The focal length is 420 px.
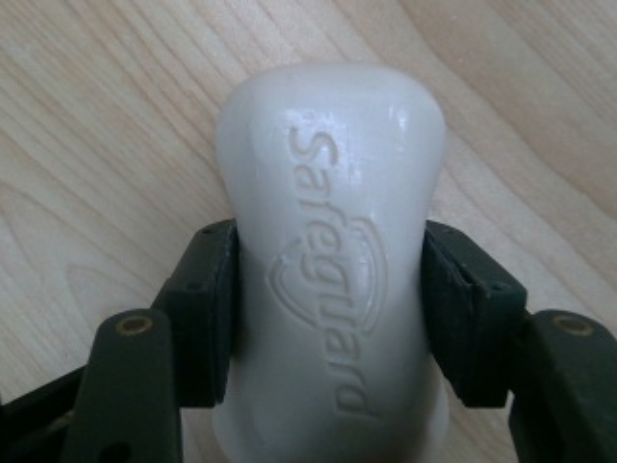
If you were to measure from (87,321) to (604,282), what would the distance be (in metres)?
0.137

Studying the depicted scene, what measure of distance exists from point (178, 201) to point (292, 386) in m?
0.062

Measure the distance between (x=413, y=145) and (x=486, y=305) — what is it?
30 millimetres

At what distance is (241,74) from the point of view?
111mm

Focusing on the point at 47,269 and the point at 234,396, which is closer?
the point at 234,396

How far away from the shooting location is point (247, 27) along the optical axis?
0.111m

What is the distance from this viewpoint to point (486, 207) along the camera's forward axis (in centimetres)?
11.2

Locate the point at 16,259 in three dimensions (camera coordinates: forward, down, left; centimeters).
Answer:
(11.0, 0.8, 8.0)

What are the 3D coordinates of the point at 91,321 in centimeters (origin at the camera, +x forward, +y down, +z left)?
(11.0, 2.4, 5.9)

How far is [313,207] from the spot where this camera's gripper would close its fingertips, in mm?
41

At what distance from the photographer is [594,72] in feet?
0.368

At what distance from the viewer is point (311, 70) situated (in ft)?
0.261

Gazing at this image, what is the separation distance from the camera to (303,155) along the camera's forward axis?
0.073 m

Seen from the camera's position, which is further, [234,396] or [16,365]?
[16,365]

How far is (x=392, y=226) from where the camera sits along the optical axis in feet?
0.247

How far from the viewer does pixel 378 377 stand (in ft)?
0.235

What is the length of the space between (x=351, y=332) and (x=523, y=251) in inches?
2.56

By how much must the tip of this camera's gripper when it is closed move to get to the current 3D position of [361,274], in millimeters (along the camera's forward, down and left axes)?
(-40, 1, -5)

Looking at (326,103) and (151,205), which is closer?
(326,103)

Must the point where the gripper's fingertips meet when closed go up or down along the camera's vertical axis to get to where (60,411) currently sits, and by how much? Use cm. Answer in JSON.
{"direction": "down", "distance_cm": 2.1}

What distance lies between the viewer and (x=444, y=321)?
3.06 inches

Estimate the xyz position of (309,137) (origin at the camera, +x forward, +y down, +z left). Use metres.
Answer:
(0.073, -0.016, 0.000)

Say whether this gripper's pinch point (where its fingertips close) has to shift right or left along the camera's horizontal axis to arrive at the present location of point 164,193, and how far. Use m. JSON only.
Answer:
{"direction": "left", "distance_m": 0.043}

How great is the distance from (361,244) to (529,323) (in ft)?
0.096
